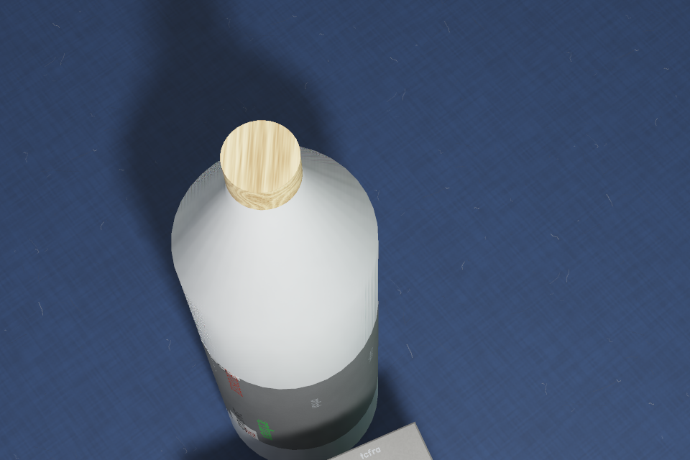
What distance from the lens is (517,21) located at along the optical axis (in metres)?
0.899

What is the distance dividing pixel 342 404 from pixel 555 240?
20.6 centimetres

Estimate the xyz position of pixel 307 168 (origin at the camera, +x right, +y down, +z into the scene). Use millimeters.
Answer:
(-15, -24, 550)

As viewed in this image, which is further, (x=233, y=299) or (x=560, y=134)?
(x=560, y=134)

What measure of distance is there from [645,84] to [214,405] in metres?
0.336

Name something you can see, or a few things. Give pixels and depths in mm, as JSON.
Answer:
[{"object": "bottle", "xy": [284, 292], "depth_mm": 560}]

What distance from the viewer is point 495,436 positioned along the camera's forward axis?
0.793 metres

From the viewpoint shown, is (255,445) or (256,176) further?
(255,445)

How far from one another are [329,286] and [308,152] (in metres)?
0.061

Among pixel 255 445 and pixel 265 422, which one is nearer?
pixel 265 422

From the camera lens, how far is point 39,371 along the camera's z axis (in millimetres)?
813

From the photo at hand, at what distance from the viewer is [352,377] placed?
0.674 m

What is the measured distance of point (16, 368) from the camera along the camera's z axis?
81.5 cm

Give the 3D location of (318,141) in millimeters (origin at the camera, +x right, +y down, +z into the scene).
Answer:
(-17, -55, 868)

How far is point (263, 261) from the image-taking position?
549mm

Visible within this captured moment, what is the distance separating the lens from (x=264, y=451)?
0.772 meters

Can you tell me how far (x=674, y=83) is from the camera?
2.882 feet

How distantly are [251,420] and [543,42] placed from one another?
1.081 ft
